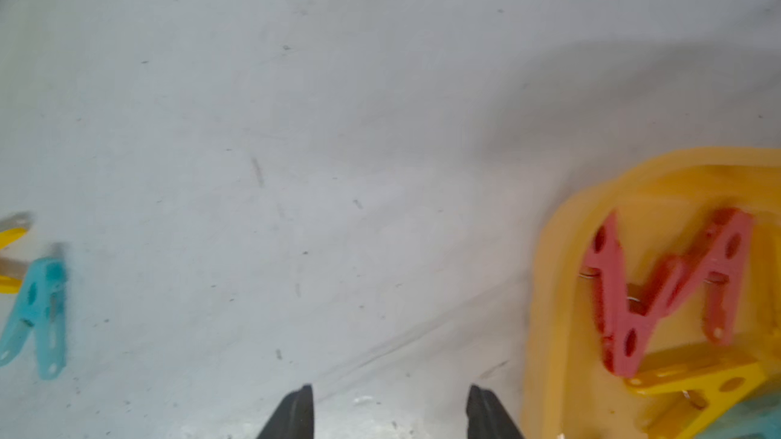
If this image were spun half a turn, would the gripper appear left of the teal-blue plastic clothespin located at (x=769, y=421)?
no

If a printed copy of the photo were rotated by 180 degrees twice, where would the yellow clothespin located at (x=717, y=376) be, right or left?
right

